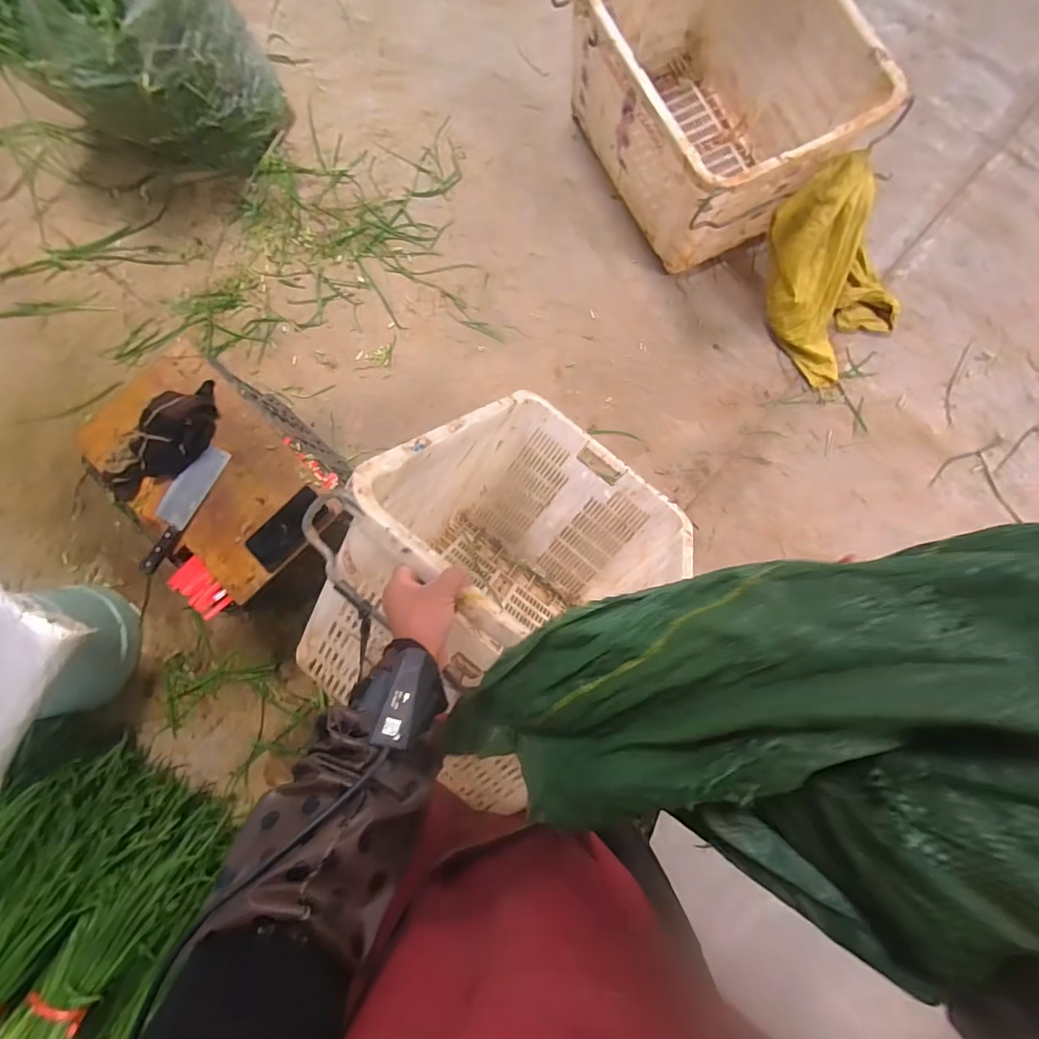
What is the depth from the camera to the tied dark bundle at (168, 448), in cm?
90.4
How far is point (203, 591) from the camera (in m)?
0.903
